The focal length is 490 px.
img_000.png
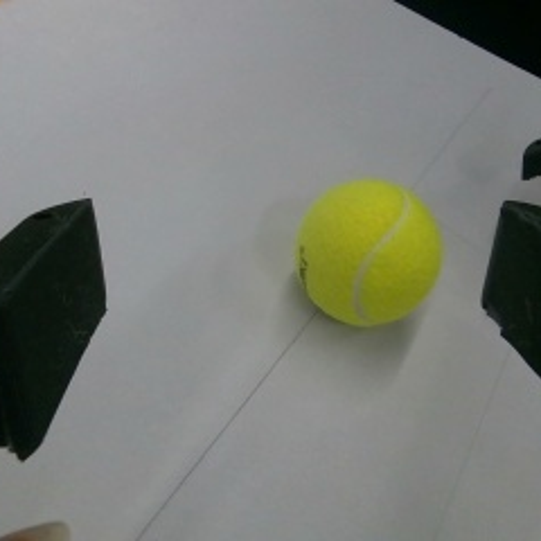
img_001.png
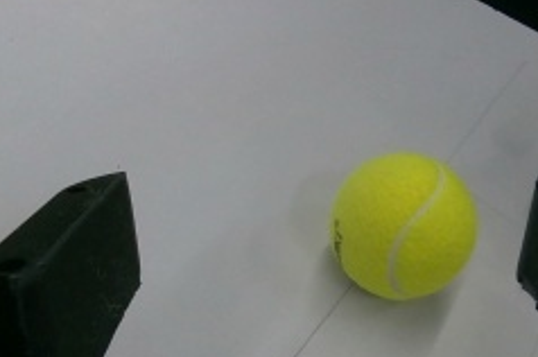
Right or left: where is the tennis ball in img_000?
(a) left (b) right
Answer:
(b) right
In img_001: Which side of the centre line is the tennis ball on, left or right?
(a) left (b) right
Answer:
(b) right
